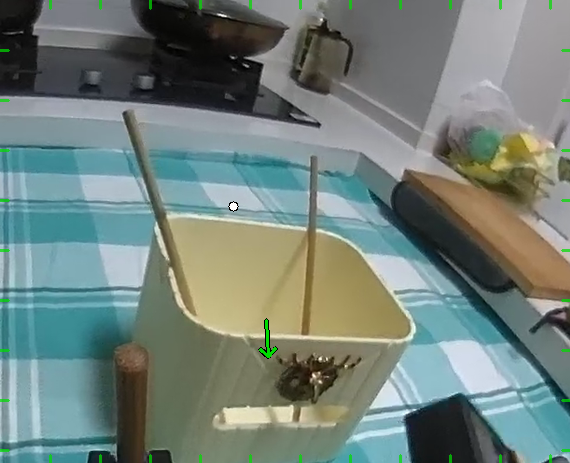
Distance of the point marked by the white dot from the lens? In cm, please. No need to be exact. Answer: About 71 cm.
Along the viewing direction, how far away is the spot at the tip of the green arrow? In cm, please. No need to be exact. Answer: Estimated at 29 cm.
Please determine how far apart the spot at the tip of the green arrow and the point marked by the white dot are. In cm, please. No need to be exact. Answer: roughly 44 cm
